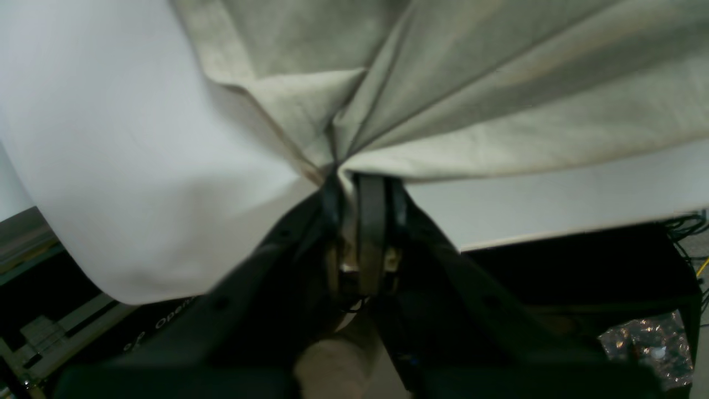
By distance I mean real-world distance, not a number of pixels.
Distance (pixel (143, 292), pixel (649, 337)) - 22.6 inches
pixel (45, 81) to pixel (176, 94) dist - 4.7 inches
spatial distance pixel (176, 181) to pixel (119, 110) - 2.1 inches
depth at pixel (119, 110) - 7.2 inches
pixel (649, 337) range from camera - 14.6 inches
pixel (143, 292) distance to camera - 10.5 inches
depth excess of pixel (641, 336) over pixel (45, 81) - 7.0 inches
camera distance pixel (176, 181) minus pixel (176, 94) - 1.3 inches
